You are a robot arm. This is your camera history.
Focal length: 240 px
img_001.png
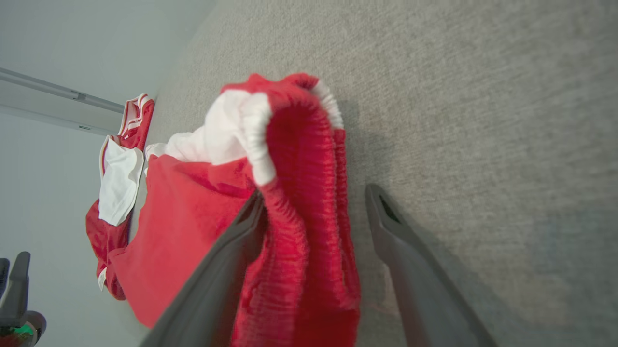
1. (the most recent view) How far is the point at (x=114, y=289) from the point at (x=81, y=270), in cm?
63.9cm
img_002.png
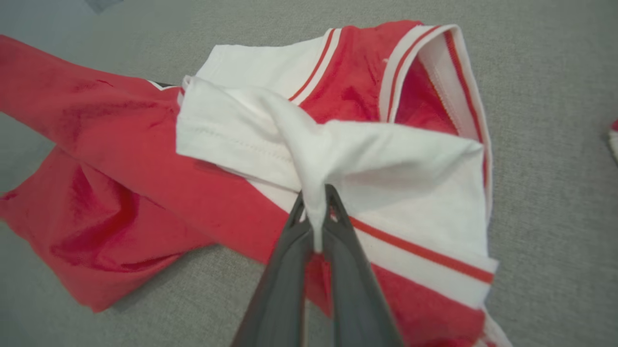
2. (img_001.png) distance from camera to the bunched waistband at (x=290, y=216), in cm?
9.1cm
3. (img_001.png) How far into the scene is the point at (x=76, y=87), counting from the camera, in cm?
77.6cm
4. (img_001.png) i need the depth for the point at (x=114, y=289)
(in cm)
32.4cm
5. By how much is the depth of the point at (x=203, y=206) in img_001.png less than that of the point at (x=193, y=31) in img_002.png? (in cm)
13.2cm
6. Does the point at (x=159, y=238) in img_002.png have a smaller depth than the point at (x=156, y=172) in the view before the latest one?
Yep
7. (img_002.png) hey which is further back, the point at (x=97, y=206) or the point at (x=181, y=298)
The point at (x=97, y=206)
